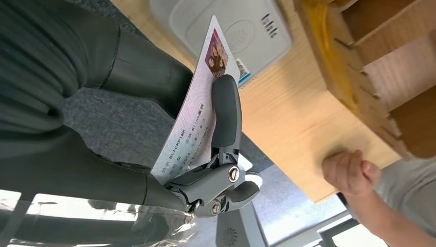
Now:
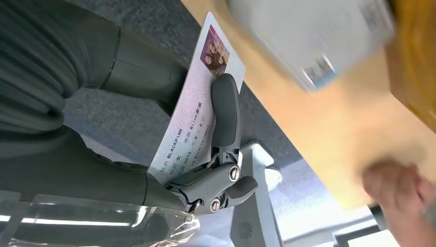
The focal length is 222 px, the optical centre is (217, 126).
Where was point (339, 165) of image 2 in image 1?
[298, 159]
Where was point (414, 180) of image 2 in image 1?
[359, 163]
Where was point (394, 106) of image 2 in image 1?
[333, 102]
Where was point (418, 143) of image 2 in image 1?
[361, 132]
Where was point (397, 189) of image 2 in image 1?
[347, 172]
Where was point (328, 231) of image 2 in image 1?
[313, 229]
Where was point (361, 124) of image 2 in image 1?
[309, 120]
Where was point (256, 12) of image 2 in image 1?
[196, 31]
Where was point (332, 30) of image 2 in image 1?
[262, 42]
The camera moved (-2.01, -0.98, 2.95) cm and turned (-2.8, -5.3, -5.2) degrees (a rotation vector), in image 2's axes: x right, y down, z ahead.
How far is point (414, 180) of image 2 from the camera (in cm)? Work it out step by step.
Match in image 1: (359, 163)
Lens distortion: small
With the camera's turn undone = (359, 163) rotated by (2.8, 5.3, 5.2) degrees = (385, 168)
Shift in x = 385 − 414 = -29 px
Pixels from centre = 385 − 217 = 168 px
Depth = (focal length × move right − pixels from centre × move ahead) ÷ shift = (222 × (-2.01) − 168 × 2.95) ÷ (-29) = (-446.22 − 495.6) ÷ (-29) = -941.82 ÷ (-29) = 32.5 cm
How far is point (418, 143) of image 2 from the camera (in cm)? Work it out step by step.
Match in image 1: (361, 132)
Lens distortion: small
With the camera's turn undone = (361, 132) rotated by (2.8, 5.3, 5.2) degrees = (391, 136)
Shift in x = 391 − 418 = -27 px
Pixels from centre = 391 − 217 = 174 px
Depth = (focal length × move right − pixels from centre × move ahead) ÷ shift = (222 × (-2.01) − 174 × 2.95) ÷ (-27) = (-446.22 − 513.3) ÷ (-27) = -959.52 ÷ (-27) = 35.5 cm
